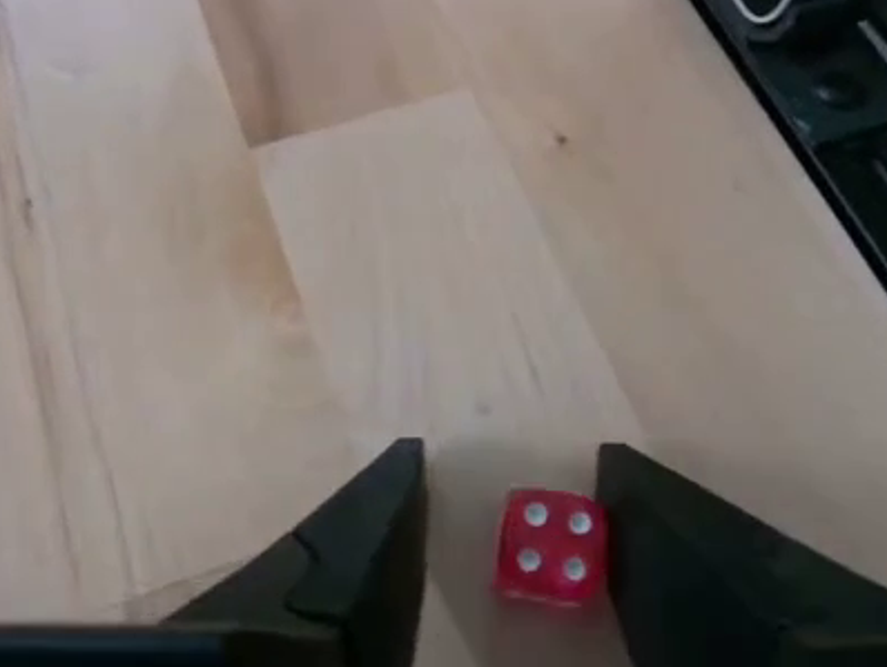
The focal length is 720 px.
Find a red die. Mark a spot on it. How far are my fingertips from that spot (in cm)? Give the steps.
Where the fingertips would meet: pixel (511, 490), depth ~ 11.0 cm
Red die: pixel (549, 552), depth ~ 9.8 cm
Ahead = object depth - fingertip depth = 9.8 - 11.0 = -1.2 cm
Right of the fingertips ~ 0.4 cm
Down from the fingertips ~ 0.6 cm
Distance = sqrt(ahead**2 + right**2 + down**2) = sqrt((-1.2)**2 + 0.4**2 + 0.6**2) = 1.4 cm
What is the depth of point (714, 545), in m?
0.073
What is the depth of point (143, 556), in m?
0.111
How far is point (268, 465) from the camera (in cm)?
11.6
